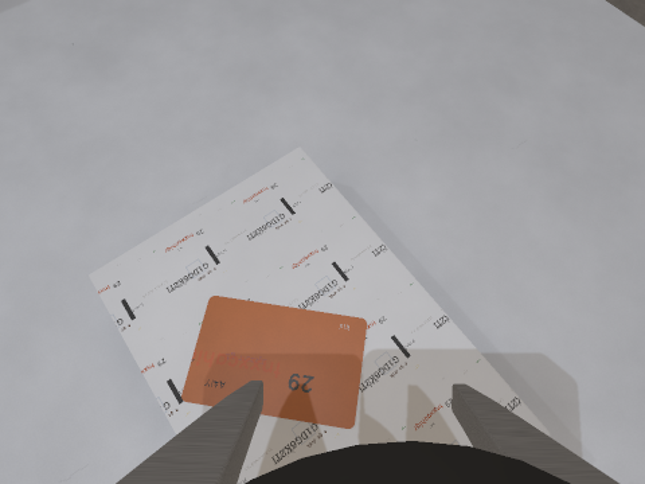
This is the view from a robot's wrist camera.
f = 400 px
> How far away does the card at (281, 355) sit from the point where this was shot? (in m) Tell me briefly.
Roughly 0.204 meters from the viewpoint.
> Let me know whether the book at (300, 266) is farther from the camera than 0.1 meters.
yes
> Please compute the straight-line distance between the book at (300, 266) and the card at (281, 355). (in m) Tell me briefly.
Just about 0.049 meters.
